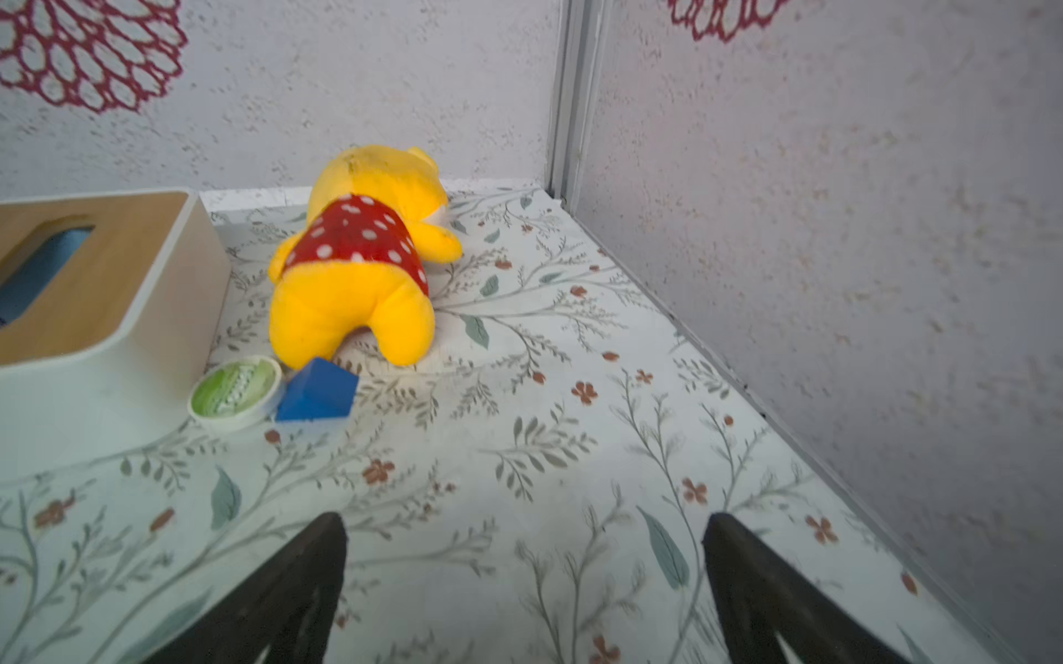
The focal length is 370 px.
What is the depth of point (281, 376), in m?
0.222
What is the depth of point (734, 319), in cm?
32.3
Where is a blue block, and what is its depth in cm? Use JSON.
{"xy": [319, 397], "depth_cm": 21.5}
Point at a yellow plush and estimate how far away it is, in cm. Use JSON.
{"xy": [349, 278], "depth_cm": 21.8}
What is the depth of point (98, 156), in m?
0.358
